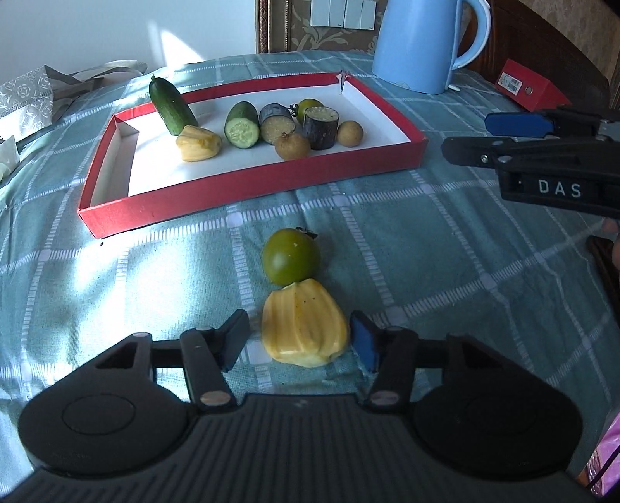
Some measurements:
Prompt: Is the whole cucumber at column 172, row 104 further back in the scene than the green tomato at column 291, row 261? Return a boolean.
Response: true

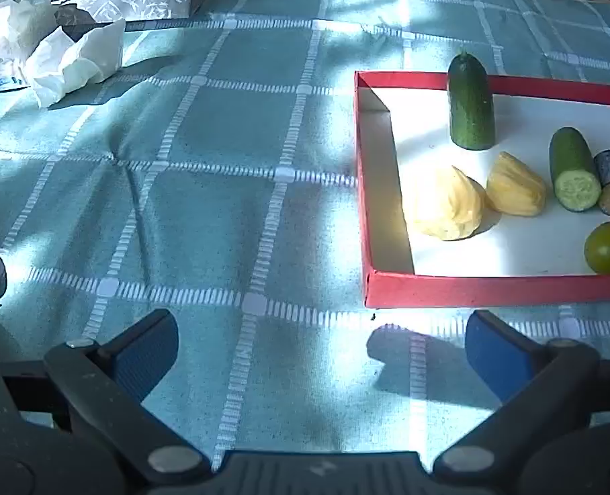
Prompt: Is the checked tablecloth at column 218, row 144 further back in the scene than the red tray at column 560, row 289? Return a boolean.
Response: true

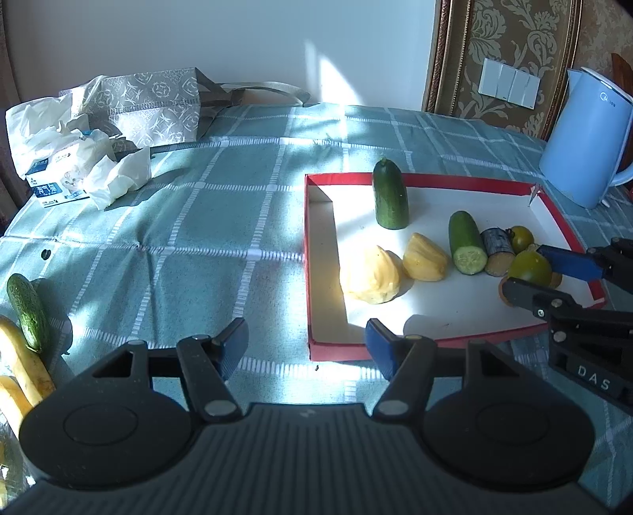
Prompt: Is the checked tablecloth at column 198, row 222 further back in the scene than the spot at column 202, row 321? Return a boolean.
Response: true

